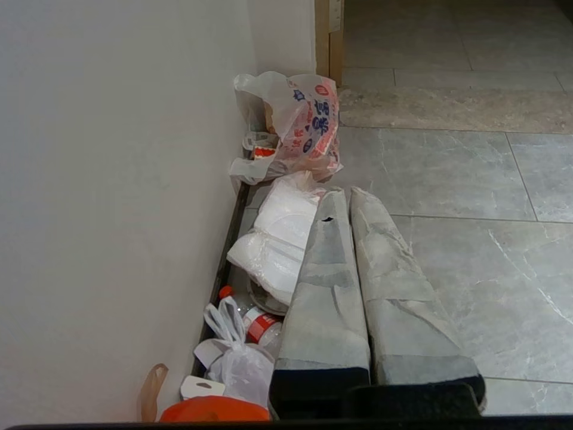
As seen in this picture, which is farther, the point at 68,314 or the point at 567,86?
the point at 567,86

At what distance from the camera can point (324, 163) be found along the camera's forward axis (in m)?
1.04

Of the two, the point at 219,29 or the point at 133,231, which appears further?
the point at 219,29

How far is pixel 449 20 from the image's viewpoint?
5.565ft

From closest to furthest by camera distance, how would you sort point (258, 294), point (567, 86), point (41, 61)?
point (41, 61) < point (258, 294) < point (567, 86)

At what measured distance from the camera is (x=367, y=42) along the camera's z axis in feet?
5.28

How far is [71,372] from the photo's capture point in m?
0.40

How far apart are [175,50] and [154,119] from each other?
135 millimetres

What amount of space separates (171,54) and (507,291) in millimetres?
811

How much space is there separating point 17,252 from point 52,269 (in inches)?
1.75

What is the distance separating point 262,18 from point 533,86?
3.232 ft

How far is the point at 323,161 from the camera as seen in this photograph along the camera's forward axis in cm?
103.0

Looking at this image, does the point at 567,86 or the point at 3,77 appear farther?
the point at 567,86

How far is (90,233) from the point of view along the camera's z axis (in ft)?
1.40

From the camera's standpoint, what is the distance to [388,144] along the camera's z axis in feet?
3.86

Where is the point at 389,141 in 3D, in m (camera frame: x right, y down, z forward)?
(0.317, -0.226, 1.187)

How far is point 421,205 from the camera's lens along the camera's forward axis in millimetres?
1011

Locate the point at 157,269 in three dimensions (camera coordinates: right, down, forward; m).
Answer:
(-0.187, 0.079, 0.582)

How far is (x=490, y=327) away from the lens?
2.560 feet

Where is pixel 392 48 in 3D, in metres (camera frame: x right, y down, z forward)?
(0.428, -0.673, 1.558)

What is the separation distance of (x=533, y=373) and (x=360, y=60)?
4.029ft

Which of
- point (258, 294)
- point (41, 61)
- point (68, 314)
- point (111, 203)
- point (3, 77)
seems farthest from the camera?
point (258, 294)

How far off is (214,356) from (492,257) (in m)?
0.66
